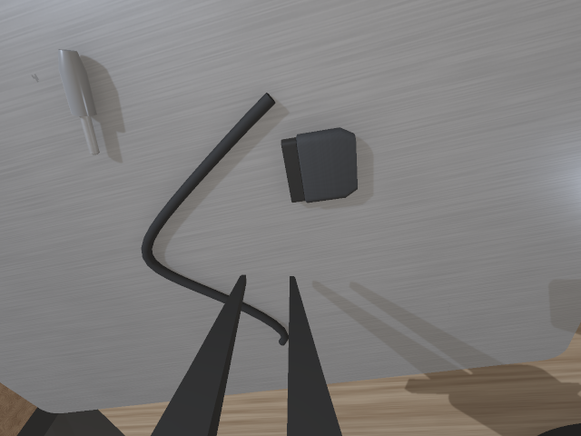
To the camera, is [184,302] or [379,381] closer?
[184,302]

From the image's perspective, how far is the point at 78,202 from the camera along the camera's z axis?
5.72 inches

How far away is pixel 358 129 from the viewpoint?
12.3cm

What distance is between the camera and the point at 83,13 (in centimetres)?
10.2

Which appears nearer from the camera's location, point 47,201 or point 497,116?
point 497,116

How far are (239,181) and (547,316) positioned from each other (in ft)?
0.766

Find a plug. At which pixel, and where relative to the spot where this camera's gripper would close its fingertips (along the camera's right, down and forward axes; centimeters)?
[320, 164], offset (2.5, -5.5, -1.1)

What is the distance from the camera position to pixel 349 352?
21.6 centimetres

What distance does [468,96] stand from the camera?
0.116m

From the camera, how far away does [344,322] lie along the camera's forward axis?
0.196 meters

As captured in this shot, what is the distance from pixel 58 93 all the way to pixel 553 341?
1.144ft

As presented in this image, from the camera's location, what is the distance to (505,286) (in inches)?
6.89

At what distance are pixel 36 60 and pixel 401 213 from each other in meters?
0.181

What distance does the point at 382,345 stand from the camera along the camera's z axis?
210mm

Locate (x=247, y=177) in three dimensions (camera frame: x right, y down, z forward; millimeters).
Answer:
(-22, -21, 137)

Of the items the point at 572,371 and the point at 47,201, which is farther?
the point at 572,371

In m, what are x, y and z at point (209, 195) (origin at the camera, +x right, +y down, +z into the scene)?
(-0.043, -0.012, 0.142)

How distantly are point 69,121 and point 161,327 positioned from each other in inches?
5.87
